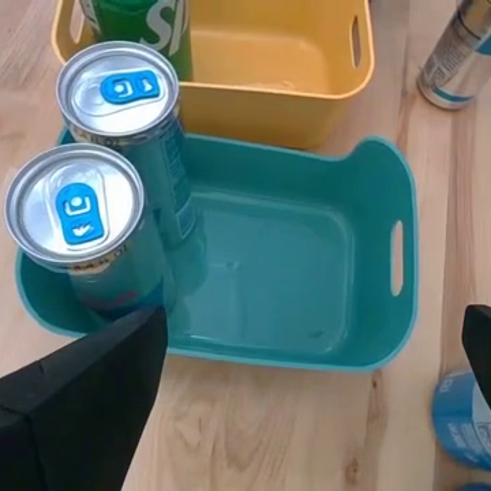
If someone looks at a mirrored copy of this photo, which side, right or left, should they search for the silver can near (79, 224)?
Right
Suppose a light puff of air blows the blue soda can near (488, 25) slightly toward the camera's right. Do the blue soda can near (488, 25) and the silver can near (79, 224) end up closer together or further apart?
Further apart
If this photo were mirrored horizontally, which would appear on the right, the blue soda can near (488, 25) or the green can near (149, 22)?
The green can
